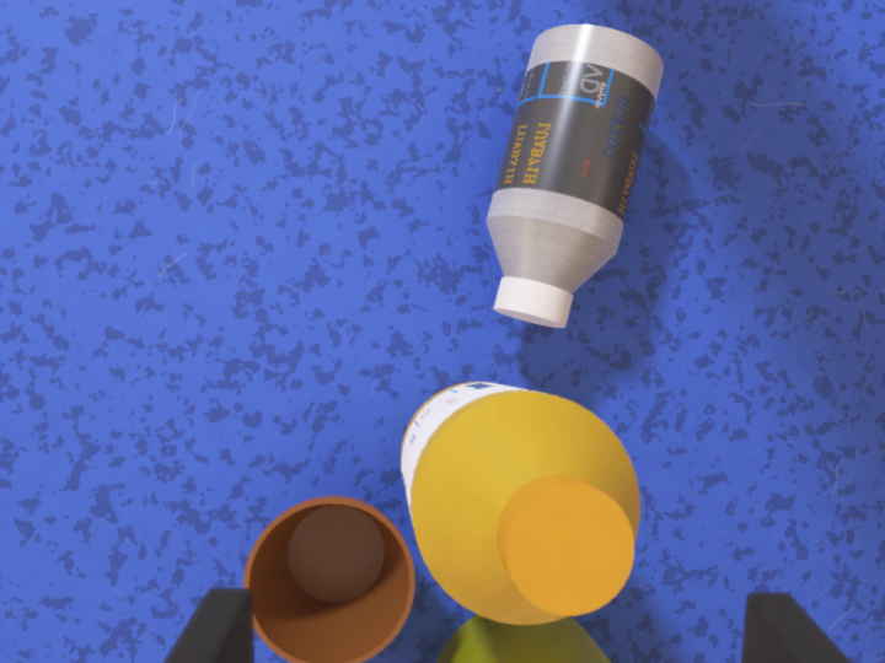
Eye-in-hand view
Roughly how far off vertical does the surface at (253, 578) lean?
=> 8°.
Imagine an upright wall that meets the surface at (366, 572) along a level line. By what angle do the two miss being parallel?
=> 90°.
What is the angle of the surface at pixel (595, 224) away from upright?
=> 67°.
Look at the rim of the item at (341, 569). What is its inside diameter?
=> 5.8 centimetres.
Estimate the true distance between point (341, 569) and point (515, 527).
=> 16.3 centimetres.
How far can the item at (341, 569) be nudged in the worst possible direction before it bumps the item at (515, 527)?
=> 0.7 centimetres.
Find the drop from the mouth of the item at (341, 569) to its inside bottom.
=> 4.2 centimetres.
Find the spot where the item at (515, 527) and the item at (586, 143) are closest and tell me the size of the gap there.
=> 2.9 centimetres.
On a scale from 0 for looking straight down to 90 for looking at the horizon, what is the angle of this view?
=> 6°.
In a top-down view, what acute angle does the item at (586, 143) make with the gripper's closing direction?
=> 75°.
